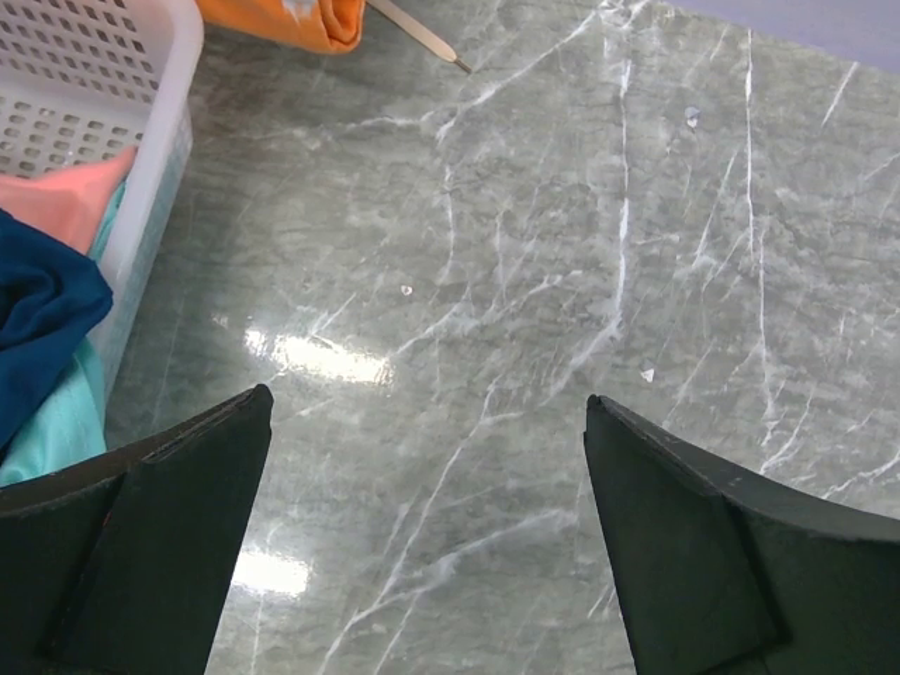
Where's the thin wooden stick seen at (416, 34) relative to the claw, left or right?
left
Robot, how far forward along the tool axis is the thin wooden stick seen at (416, 34) from your fingertips? Answer in cm. Leave out the unit.
34
If we only count the gripper's forward direction, how far is the navy cloth seen at (40, 331) from the fingertips? Answer in cm. Leave out the unit.
6
what sideways move puts the gripper in line with the basket seen at (130, 87)? Answer in cm.
left by 19
the depth at the basket seen at (130, 87)? Answer in cm. Leave out the unit.
34
